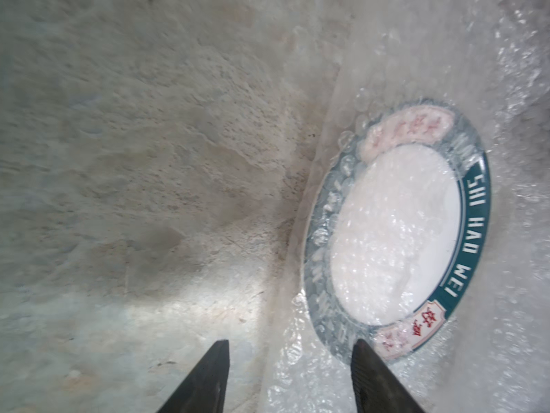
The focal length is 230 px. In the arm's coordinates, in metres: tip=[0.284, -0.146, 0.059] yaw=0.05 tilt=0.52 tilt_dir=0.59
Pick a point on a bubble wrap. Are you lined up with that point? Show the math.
Bubble wrap: pixel (498, 40)
Spot straight below the gripper: (261, 288)
Error right in the picture ≈ 0.184 m
Error up in the picture ≈ 0.147 m
Picture right, in the arm's axes = (cos(yaw), sin(yaw)) = (cos(0.05), sin(0.05)) = (0.999, 0.050)
Picture up, in the arm's axes = (-sin(yaw), cos(yaw)) = (-0.050, 0.999)
Move = error right · picture right + error up · picture up = 0.184 · (0.999, 0.050) + 0.147 · (-0.050, 0.999) = (0.176, 0.156) m
Target = tip + move = (0.284, -0.146) + (0.176, 0.156) = (0.460, 0.010) m
Length of the move = √(0.176² + 0.156²) = 0.235 m
Lined up (within 0.02 m)? 0.235 ≥ 0.02, so no
